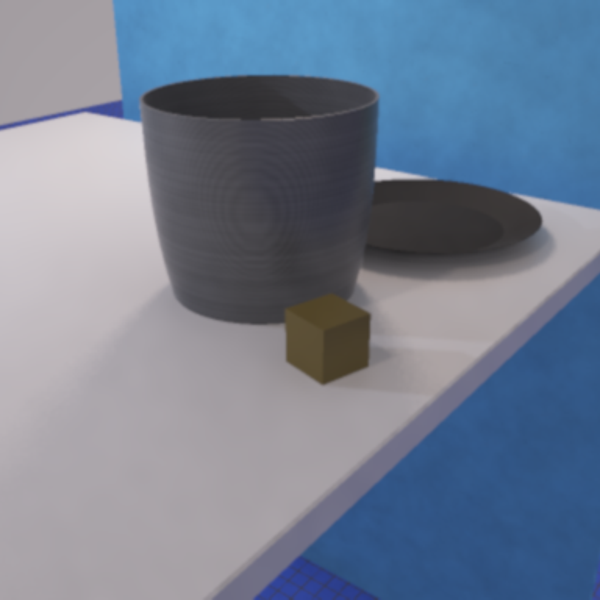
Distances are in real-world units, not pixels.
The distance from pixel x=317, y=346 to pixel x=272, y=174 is 138 millimeters.
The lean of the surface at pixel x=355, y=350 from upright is 0 degrees.
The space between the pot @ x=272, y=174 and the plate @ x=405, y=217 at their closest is 16 millimeters.
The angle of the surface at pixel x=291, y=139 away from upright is 0 degrees.
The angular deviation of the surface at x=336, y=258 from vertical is 7 degrees.
